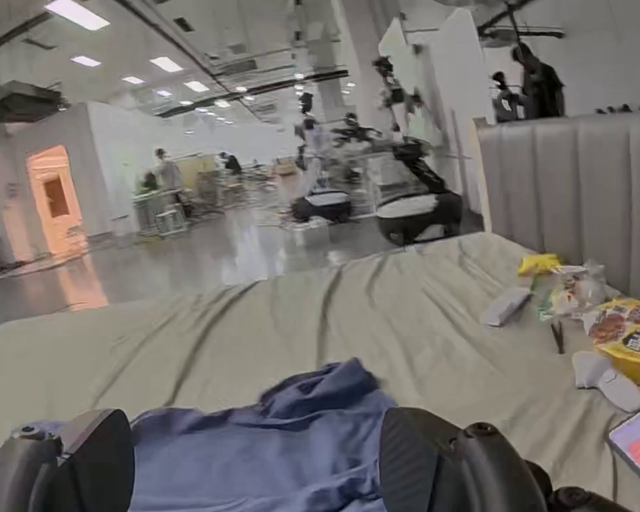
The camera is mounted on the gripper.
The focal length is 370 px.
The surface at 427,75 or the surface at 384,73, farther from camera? The surface at 427,75.
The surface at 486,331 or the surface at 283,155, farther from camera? The surface at 283,155.
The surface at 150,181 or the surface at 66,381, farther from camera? The surface at 150,181.
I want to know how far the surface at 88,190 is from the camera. ~634 cm.
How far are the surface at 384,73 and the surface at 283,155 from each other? ~476 cm.
